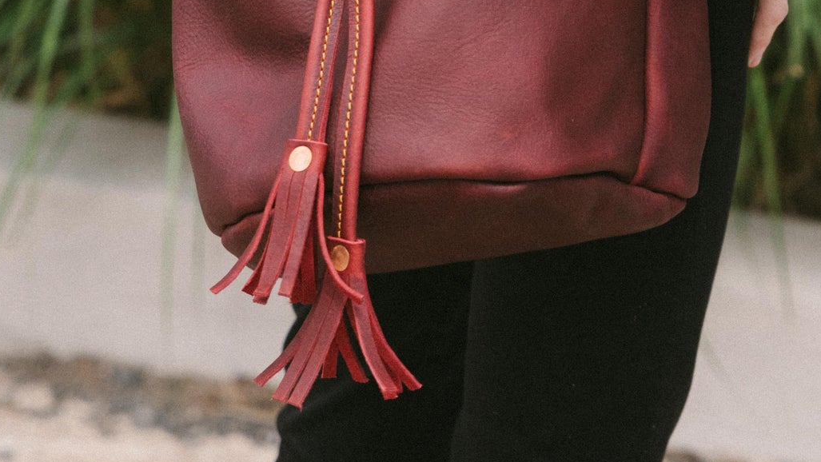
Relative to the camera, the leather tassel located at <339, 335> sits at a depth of 111.0 centimetres.
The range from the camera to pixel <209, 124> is 114.8 centimetres.
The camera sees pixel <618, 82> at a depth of 112.0 centimetres.
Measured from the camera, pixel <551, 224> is 110.1 centimetres away.
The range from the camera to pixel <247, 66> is 115.3 centimetres.
